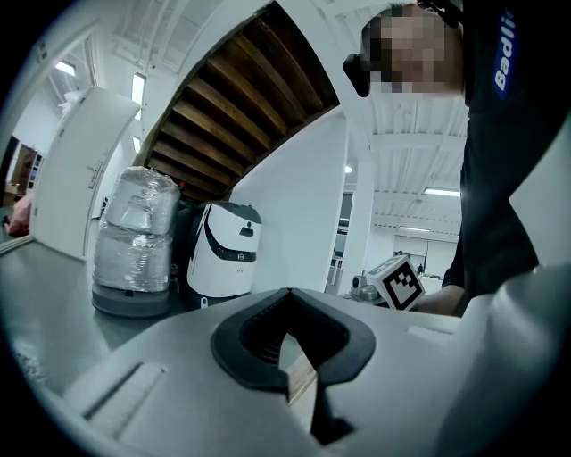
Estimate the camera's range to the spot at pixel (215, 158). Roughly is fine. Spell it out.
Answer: one hundred forty-eight centimetres
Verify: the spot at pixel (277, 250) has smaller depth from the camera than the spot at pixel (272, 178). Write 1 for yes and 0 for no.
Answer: 1
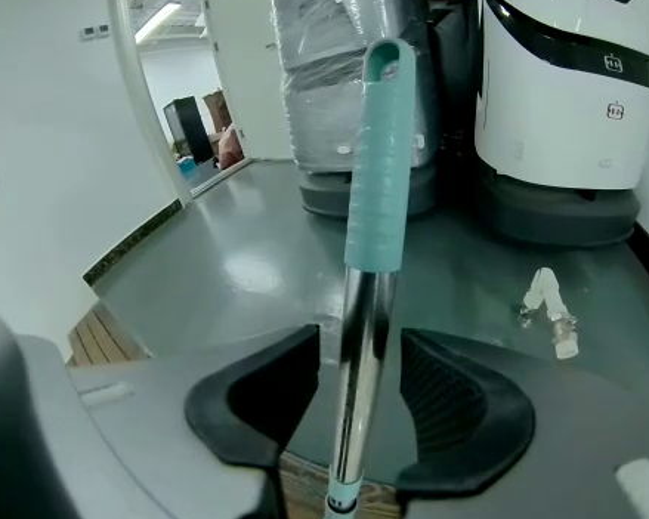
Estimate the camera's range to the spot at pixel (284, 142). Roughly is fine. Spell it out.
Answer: one hundred ninety-four centimetres
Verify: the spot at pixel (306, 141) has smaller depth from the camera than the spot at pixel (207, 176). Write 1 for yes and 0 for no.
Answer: 1
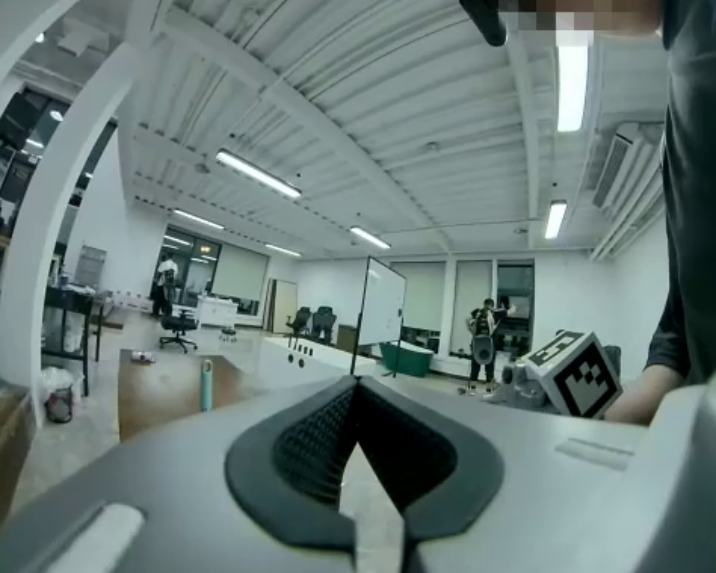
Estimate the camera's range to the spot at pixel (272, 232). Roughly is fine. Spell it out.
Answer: five hundred sixteen centimetres
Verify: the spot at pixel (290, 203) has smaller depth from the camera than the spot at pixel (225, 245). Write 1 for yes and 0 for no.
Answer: 1
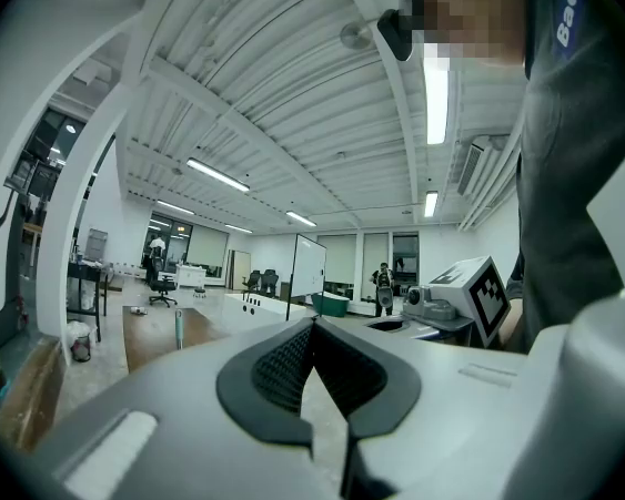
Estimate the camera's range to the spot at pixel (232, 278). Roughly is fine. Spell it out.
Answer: five hundred forty-eight centimetres
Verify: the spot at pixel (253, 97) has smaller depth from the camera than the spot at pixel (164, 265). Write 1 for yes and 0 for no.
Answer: 1
